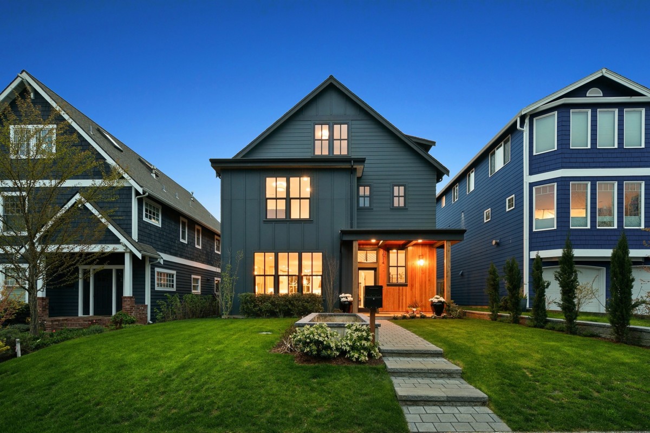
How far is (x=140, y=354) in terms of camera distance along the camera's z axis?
8328 mm

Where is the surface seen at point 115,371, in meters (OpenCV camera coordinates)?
(-3.99, 2.96, 7.41)

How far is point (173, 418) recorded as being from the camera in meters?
5.63

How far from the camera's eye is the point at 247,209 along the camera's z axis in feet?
53.5

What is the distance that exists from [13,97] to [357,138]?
47.5 ft

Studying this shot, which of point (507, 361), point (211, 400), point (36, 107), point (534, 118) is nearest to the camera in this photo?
point (211, 400)

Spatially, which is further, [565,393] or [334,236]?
[334,236]

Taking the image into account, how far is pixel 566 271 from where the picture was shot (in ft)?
35.9

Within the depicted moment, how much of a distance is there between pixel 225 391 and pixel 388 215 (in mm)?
12624

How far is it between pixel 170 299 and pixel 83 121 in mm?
8627

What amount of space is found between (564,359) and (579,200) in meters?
9.97

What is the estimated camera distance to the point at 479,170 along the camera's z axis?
22.2 m

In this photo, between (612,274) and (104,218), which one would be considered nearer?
(612,274)

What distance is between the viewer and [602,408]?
581cm

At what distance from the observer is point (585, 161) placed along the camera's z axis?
15422 mm

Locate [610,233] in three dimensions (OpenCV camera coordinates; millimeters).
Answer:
(11076, 642, 15086)

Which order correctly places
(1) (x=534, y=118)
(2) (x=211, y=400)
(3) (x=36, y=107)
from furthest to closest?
(1) (x=534, y=118)
(3) (x=36, y=107)
(2) (x=211, y=400)

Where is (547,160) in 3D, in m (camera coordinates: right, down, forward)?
(9.04, -2.27, 15.75)

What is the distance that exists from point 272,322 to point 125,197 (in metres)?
8.10

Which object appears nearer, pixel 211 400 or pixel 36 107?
pixel 211 400

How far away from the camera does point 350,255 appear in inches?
637

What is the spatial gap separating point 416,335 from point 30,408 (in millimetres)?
8170

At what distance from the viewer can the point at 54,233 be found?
1260 centimetres
